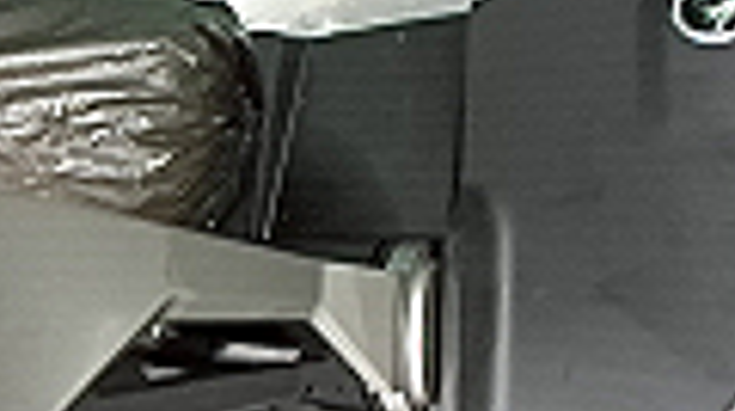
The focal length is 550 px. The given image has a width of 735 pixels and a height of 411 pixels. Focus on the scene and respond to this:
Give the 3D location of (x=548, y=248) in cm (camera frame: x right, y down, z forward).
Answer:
(12.2, 3.0, 38.9)

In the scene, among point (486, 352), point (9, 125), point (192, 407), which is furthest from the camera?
point (486, 352)

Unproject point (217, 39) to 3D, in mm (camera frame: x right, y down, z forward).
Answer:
(-93, -102, 338)

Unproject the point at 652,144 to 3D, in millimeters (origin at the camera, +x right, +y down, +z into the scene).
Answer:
(189, -41, 391)

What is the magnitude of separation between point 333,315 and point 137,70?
0.182m

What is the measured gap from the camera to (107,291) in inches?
6.23

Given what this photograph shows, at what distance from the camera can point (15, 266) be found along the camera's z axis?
5.13 inches

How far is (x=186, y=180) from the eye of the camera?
0.346 m

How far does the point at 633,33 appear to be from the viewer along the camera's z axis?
413 millimetres

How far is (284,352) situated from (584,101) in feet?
0.905

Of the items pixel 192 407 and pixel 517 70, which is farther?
pixel 517 70

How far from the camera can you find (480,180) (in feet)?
1.335

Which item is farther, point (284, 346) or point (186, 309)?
point (284, 346)

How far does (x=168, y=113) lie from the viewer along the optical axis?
1.087ft

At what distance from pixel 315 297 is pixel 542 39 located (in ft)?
0.900

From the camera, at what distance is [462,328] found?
0.382 metres

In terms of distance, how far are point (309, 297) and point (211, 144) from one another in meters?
0.149

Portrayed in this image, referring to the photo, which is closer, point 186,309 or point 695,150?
point 186,309

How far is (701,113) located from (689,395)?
7.16 inches

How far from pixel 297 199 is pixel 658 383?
296mm

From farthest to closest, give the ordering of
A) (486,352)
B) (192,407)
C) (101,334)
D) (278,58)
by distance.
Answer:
(278,58) > (486,352) > (192,407) > (101,334)

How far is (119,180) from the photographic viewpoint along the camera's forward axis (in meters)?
0.320

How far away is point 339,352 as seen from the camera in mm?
307
